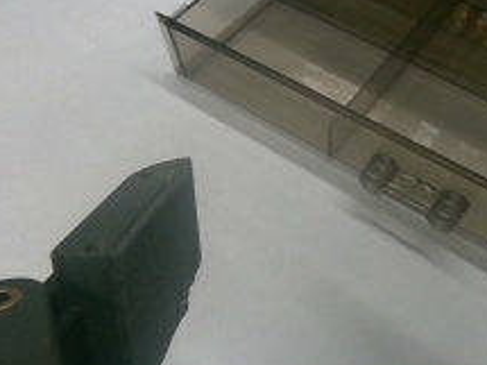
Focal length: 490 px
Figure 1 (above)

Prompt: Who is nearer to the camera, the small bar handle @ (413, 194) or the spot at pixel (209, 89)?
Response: The small bar handle @ (413, 194)

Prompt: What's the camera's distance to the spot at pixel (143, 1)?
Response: 9.7 in

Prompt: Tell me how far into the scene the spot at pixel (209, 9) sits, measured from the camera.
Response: 7.9 in

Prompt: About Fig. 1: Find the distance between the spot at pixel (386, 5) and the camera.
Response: 7.6 in

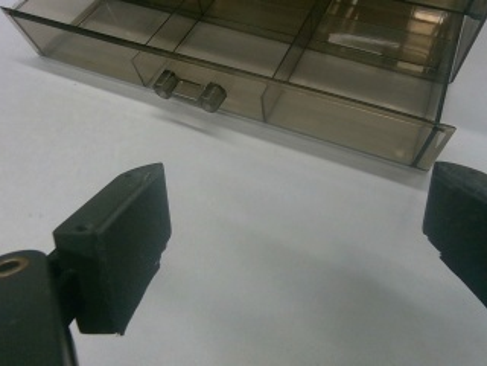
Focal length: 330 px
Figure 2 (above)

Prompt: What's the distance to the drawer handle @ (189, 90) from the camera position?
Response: 6.2 in

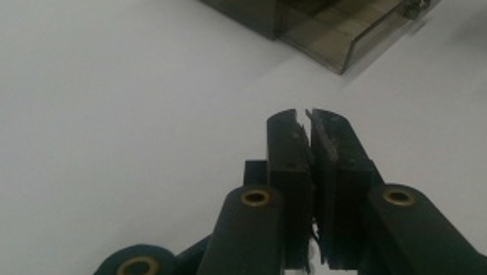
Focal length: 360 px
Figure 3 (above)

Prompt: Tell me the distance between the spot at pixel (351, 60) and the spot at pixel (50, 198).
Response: 8.3 in

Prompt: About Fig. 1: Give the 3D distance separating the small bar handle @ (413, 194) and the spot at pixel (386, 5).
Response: 3.5 in

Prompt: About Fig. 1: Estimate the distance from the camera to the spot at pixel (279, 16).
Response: 8.9 in

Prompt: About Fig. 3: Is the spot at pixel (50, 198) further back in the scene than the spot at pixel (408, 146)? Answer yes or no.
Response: No

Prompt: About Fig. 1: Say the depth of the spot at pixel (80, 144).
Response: 7.8 in

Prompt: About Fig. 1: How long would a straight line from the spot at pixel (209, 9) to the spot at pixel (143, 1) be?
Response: 2.3 in

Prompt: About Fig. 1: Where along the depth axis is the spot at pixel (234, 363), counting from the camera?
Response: 5.6 in

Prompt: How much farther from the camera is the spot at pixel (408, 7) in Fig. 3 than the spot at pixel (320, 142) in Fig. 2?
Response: 5.8 in

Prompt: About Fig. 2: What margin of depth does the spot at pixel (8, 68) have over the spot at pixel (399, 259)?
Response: 3.3 in

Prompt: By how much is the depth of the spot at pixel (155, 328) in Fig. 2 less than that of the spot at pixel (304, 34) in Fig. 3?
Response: 6.0 in

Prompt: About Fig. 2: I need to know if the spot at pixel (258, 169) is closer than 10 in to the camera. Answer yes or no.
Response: Yes

